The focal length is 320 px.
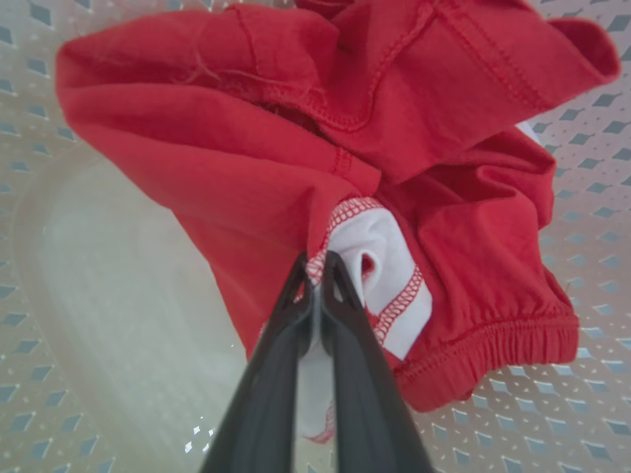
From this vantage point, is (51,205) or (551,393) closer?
(551,393)

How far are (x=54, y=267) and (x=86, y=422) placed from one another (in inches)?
2.89

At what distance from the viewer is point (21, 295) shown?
0.437 ft

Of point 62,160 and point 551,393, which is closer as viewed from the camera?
point 551,393

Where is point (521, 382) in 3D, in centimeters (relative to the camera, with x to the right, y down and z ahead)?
(8.7, 6.1, 12.7)

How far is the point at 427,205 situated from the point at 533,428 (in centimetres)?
9.5

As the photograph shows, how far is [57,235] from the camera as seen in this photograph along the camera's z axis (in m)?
0.150

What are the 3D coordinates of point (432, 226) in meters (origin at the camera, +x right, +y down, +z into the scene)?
(0.049, -0.004, 0.133)

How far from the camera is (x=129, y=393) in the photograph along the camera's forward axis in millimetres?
146

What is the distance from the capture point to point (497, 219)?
12.8 cm

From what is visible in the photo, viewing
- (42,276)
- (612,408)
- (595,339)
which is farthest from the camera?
(42,276)

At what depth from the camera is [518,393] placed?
0.124 metres

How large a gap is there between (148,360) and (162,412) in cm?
2.6

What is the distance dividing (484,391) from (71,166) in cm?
21.6

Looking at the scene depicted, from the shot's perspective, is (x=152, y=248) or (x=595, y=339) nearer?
(x=595, y=339)

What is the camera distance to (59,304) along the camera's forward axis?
5.67 inches

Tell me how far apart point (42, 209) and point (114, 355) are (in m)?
0.077

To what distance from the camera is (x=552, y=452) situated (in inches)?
3.96

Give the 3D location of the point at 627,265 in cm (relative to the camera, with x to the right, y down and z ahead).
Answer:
(13.2, 1.2, 12.7)

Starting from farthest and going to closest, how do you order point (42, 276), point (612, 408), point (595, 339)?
1. point (42, 276)
2. point (595, 339)
3. point (612, 408)

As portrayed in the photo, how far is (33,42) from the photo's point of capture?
0.333 feet

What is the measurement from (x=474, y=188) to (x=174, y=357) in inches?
6.43

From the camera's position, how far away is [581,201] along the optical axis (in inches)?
5.68
